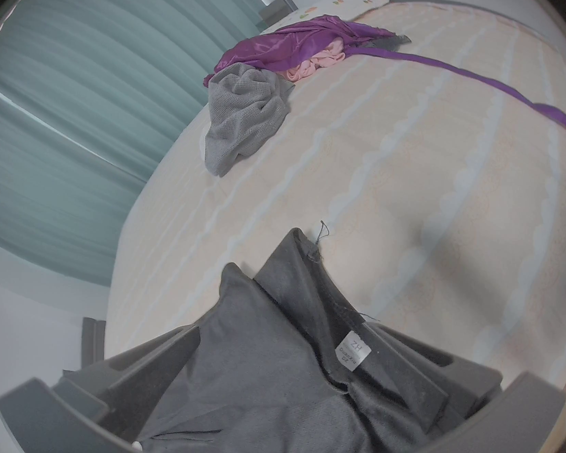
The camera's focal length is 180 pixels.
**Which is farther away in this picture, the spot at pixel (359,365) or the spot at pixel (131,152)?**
The spot at pixel (131,152).

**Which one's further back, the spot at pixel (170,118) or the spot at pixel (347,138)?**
The spot at pixel (170,118).

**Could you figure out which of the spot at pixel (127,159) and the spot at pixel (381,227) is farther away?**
The spot at pixel (127,159).

